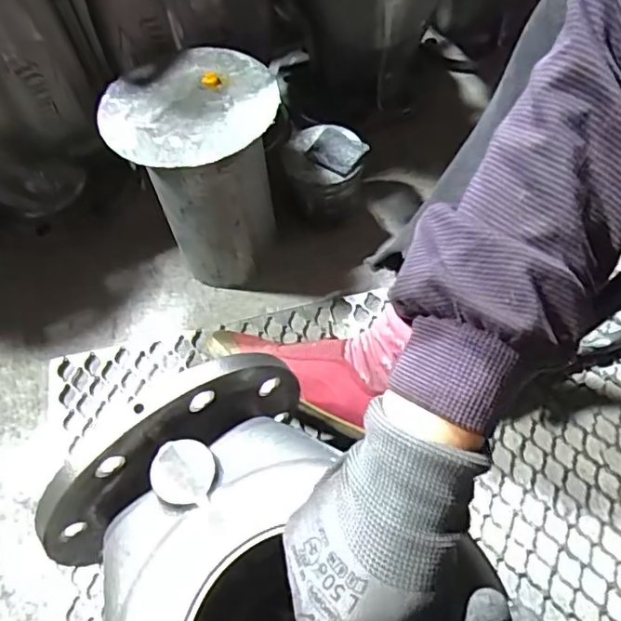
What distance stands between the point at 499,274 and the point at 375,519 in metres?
0.115

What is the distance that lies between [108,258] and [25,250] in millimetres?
92

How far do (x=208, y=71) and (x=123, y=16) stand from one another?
0.445ft

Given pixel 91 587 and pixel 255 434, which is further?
pixel 91 587

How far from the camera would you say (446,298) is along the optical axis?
0.240m

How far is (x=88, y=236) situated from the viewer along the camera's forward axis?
2.286 ft

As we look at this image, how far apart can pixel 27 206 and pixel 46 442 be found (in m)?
0.286

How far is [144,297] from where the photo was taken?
65.5 centimetres

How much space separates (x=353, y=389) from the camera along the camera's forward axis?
1.642 feet

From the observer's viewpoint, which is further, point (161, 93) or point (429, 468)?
point (161, 93)

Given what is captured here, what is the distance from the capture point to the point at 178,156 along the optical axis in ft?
1.523

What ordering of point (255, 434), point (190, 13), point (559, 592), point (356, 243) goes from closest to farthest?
1. point (255, 434)
2. point (559, 592)
3. point (190, 13)
4. point (356, 243)

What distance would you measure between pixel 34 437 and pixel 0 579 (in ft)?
0.420

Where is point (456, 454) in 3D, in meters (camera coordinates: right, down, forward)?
(0.060, 0.059, 0.235)

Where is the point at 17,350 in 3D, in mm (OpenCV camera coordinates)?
(-317, 43, 621)

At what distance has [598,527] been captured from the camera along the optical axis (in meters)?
0.501

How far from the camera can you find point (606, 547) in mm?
493

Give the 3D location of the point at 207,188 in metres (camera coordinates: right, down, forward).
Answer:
(-0.092, -0.110, 0.515)

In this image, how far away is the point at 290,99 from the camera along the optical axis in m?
0.745

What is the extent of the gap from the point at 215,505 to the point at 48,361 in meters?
0.354

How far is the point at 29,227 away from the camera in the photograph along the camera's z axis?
0.682 m

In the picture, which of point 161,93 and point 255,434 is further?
point 161,93

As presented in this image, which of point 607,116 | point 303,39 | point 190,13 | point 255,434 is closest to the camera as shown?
point 607,116
